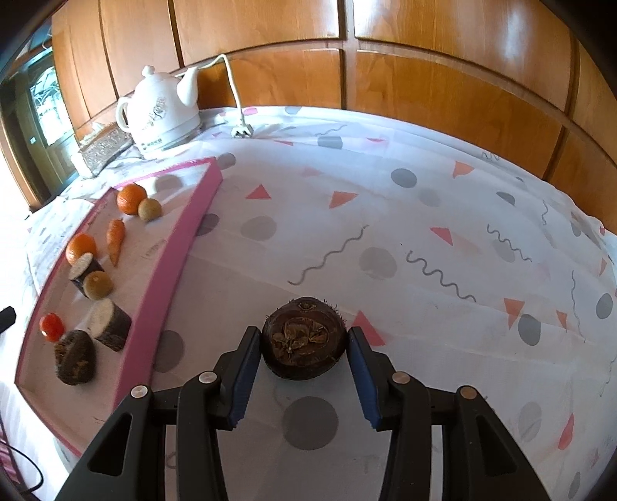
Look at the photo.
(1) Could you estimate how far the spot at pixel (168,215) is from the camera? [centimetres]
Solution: Relative to the camera, the spot at pixel (168,215) sits at a depth of 22.0 cm.
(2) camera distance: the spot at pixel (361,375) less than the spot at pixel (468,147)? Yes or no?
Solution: yes
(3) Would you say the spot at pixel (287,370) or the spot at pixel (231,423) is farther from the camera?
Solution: Depth comparison of the spot at pixel (287,370) and the spot at pixel (231,423): the farther is the spot at pixel (287,370).
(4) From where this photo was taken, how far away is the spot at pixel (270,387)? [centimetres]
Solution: The distance between the camera and the spot at pixel (270,387) comes out to 12.2 cm.
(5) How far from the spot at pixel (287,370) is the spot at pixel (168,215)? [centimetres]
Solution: The direct distance between the spot at pixel (168,215) and the spot at pixel (287,370) works out to 20.6 cm.
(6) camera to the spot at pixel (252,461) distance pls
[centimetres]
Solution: The spot at pixel (252,461) sits 9.3 cm from the camera.
